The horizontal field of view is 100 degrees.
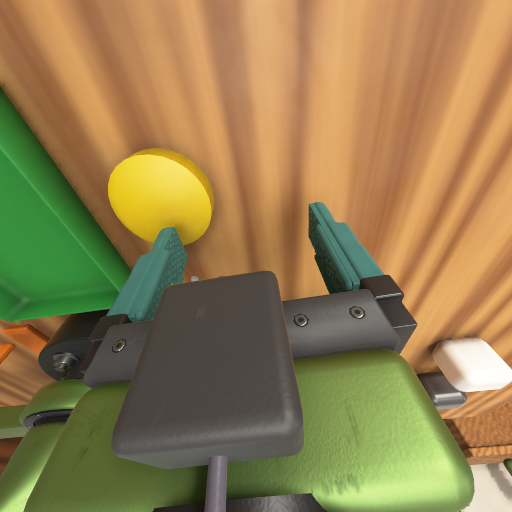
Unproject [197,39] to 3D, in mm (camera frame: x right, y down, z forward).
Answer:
(-33, -121, 119)

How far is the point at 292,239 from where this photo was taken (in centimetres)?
20.6

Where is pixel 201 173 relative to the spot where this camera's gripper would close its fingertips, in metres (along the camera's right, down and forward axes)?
(-0.032, -0.044, 0.003)

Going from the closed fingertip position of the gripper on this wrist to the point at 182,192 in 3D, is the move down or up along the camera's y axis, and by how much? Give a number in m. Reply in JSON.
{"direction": "up", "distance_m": 0.027}

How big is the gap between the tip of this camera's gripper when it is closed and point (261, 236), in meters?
0.047

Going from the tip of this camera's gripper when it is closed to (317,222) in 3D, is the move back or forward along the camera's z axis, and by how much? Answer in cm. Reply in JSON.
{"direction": "back", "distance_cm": 2.7}

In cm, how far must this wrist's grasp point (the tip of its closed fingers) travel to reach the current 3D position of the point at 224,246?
5.6

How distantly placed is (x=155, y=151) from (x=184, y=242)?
0.069 meters

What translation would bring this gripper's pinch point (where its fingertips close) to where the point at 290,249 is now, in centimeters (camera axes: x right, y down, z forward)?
(4.3, 1.2, 5.6)

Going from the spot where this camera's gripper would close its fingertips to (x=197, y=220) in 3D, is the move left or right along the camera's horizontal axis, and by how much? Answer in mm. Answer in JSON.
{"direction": "left", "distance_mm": 36}

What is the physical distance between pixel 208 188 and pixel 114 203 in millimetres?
68

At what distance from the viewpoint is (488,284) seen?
10.14 inches

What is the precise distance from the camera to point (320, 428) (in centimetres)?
4.6

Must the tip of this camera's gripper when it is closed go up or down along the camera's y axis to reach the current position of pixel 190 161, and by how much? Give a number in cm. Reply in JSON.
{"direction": "up", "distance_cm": 5.1}

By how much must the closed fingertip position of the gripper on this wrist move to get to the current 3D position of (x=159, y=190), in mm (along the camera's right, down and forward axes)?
(-58, -27, -9)

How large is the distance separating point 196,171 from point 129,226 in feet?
0.224

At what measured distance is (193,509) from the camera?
0.126 ft

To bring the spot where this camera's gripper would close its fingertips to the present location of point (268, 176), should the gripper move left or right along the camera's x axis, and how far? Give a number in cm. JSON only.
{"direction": "right", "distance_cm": 1.9}

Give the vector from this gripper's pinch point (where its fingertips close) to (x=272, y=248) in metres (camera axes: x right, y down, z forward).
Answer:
(0.025, 0.011, 0.054)

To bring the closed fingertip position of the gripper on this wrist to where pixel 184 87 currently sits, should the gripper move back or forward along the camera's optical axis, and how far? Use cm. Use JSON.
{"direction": "back", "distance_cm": 2.6}
